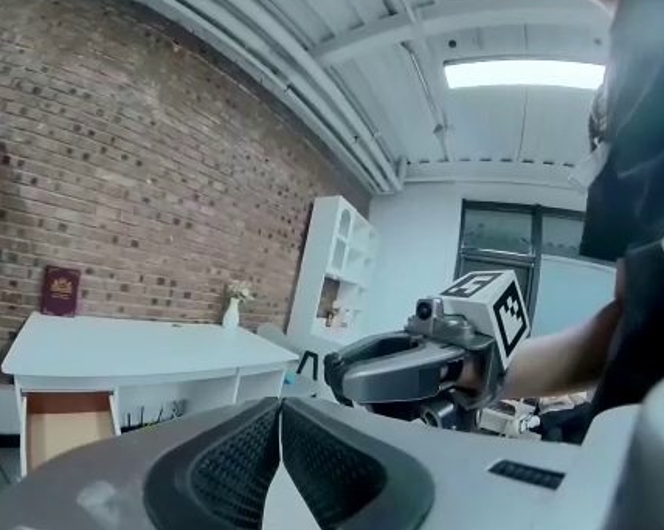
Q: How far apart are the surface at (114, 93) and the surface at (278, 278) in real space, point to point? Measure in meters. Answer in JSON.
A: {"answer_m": 1.619}
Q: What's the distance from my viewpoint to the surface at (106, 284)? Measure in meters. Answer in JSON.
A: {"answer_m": 0.786}
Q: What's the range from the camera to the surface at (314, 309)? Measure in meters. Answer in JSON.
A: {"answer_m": 1.835}
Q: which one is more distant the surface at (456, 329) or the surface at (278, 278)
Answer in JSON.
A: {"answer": "surface at (278, 278)"}
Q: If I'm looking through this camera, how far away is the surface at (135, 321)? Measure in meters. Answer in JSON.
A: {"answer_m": 0.906}
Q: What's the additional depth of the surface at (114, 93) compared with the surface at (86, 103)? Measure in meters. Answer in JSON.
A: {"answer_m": 0.103}
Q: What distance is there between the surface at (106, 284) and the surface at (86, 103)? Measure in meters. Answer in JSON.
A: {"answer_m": 0.906}
